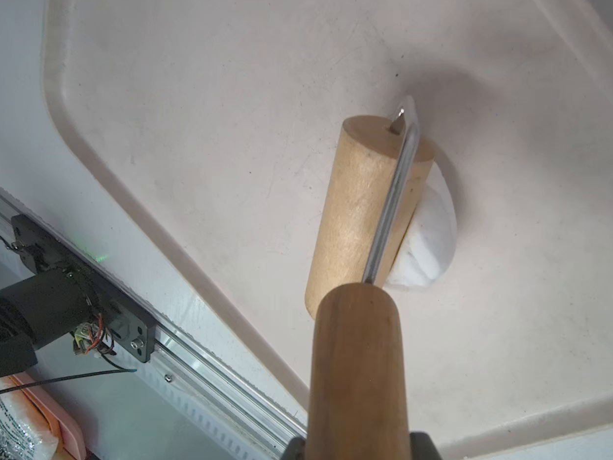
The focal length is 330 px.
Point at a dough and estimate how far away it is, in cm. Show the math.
Location: (430, 239)
Edge pixels: (410, 223), (456, 241)
Apparent size = sqrt((456 - 410)^2 + (241 - 223)^2) = 49 px
Actual size: about 2.3 cm
Distance = focal length * actual size / apparent size = 330 * 2.3 / 49 = 15.5 cm
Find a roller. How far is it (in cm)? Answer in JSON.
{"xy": [364, 208], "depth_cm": 13.3}
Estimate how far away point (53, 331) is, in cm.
33.4
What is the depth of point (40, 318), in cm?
32.4
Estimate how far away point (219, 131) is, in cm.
19.9
